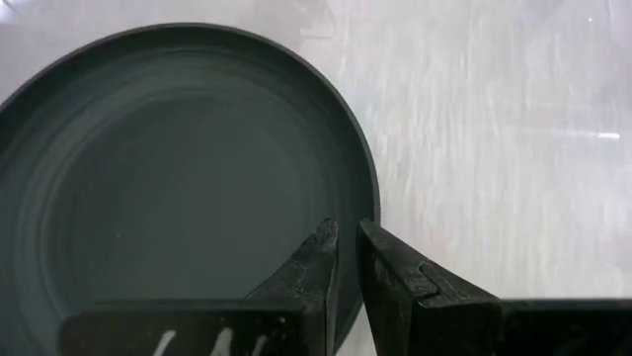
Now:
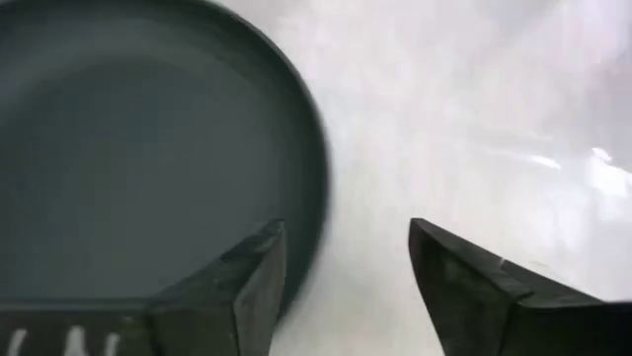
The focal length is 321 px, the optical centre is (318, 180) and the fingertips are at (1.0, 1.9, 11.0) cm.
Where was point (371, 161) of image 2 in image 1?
[413, 161]
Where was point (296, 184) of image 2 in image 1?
[340, 191]
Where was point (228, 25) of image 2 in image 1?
[260, 49]
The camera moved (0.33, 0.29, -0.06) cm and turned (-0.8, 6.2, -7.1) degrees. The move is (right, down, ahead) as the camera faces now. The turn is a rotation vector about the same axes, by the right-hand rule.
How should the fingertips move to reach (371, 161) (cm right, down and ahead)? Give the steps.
In image 1: (413, 161)
Lens distortion: small
Corrected for the turn = (413, 161) rotated by (0.8, -6.2, 7.1) degrees = (378, 167)
Disparity in x = 378 − 371 = 7 px, too small to triangulate
Depth by eye ≈ 17.3 cm
Right of the camera = (x − centre x) × depth ÷ focal length = (371 − 318) × 17.3 ÷ 321 = 2.9 cm
Down from the camera = (y − centre y) × depth ÷ focal length = (161 − 180) × 17.3 ÷ 321 = -1.0 cm
Offset = (right, down, depth) − fingertips = (2.9, -1.0, 17.3) − (1.0, 1.9, 11.0) = (1.9, -2.9, 6.3) cm
Between the fingers? no
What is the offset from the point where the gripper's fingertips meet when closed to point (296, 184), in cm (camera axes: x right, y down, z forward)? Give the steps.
In image 1: (340, 191)
Lens distortion: small
Corrected for the turn = (340, 191) rotated by (0.8, -6.2, 7.1) degrees = (304, 187)
Disparity in x = 304 − 296 = 8 px, too small to triangulate
Depth by eye ≈ 16.0 cm
Right of the camera = (x − centre x) × depth ÷ focal length = (296 − 318) × 16.0 ÷ 321 = -1.1 cm
Down from the camera = (y − centre y) × depth ÷ focal length = (184 − 180) × 16.0 ÷ 321 = 0.2 cm
Offset = (right, down, depth) − fingertips = (-1.1, 0.2, 16.0) − (1.0, 1.9, 11.0) = (-2.1, -1.7, 5.0) cm
Between the fingers? no
